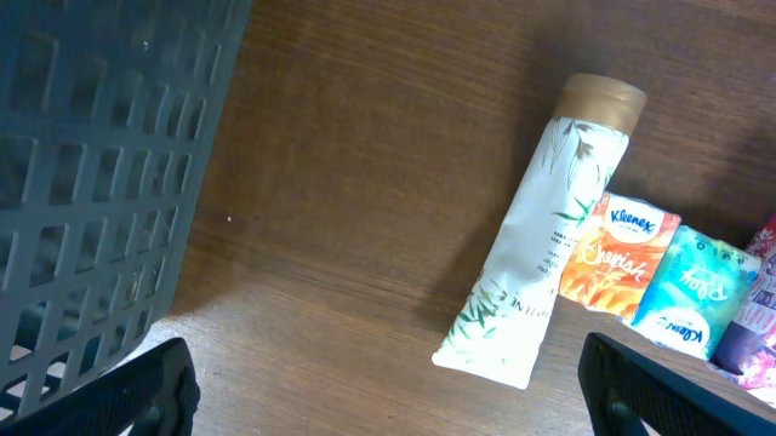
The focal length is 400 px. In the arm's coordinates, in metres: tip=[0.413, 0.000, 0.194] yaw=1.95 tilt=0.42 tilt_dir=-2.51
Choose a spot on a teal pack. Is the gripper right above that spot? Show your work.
Teal pack: pixel (707, 271)
Spot straight below the gripper: (416, 250)
Offset right in the picture ≈ 0.184 m
Offset up in the picture ≈ -0.006 m
Picture right, in the arm's axes = (cos(yaw), sin(yaw)) = (cos(1.95), sin(1.95)) = (-0.370, 0.929)
Picture up, in the arm's axes = (-sin(yaw), cos(yaw)) = (-0.929, -0.370)
Move = offset right × picture right + offset up × picture up = 0.184 × (-0.370, 0.929) + (-0.006) × (-0.929, -0.370) = (-0.063, 0.173) m
New position = tip + move = (0.413, 0.000) + (-0.063, 0.173) = (0.350, 0.173) m
Length of the move = √((-0.063)² + 0.173²) = 0.184 m
Lined up (within 0.02 m)? 0.184 ≥ 0.02, so no
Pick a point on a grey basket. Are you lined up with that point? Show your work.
Grey basket: pixel (117, 67)
Spot straight below the gripper: (416, 250)
Offset right in the picture ≈ -0.129 m
Offset up in the picture ≈ 0.095 m
Picture right, in the arm's axes = (cos(yaw), sin(yaw)) = (cos(1.95), sin(1.95)) = (-0.370, 0.929)
Picture up, in the arm's axes = (-sin(yaw), cos(yaw)) = (-0.929, -0.370)
Move = offset right × picture right + offset up × picture up = -0.129 × (-0.370, 0.929) + 0.095 × (-0.929, -0.370) = (-0.041, -0.155) m
New position = tip + move = (0.413, 0.000) + (-0.041, -0.155) = (0.372, -0.155) m
Length of the move = √((-0.041)² + (-0.155)²) = 0.160 m
Lined up (within 0.02 m)? 0.160 ≥ 0.02, so no
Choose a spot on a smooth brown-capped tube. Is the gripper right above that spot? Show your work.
Smooth brown-capped tube: pixel (602, 101)
Spot straight below the gripper: (416, 250)
Offset right in the picture ≈ 0.110 m
Offset up in the picture ≈ 0.097 m
Picture right, in the arm's axes = (cos(yaw), sin(yaw)) = (cos(1.95), sin(1.95)) = (-0.370, 0.929)
Picture up, in the arm's axes = (-sin(yaw), cos(yaw)) = (-0.929, -0.370)
Move = offset right × picture right + offset up × picture up = 0.110 × (-0.370, 0.929) + 0.097 × (-0.929, -0.370) = (-0.131, 0.066) m
New position = tip + move = (0.413, 0.000) + (-0.131, 0.066) = (0.282, 0.066) m
Length of the move = √((-0.131)² + 0.066²) = 0.147 m
Lined up (within 0.02 m)? 0.147 ≥ 0.02, so no
